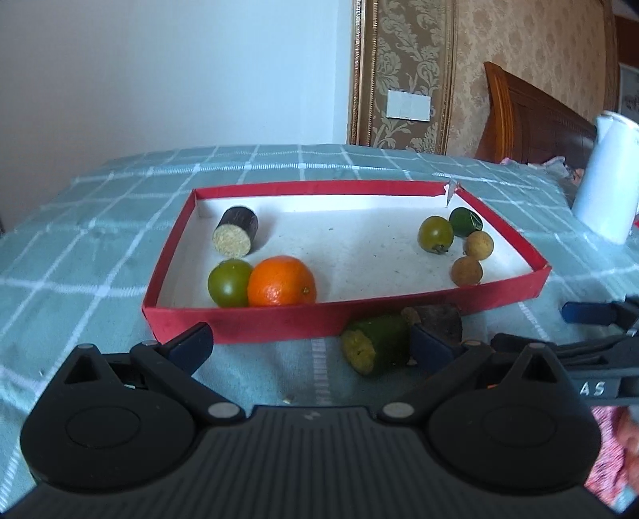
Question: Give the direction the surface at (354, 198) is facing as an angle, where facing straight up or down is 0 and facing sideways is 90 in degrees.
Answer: about 66 degrees

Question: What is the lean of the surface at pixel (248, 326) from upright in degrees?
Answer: about 8 degrees

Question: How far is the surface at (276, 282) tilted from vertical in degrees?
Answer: about 54 degrees

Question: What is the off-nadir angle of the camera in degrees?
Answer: about 56 degrees

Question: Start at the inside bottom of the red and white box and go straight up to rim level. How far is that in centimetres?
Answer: about 3.2cm

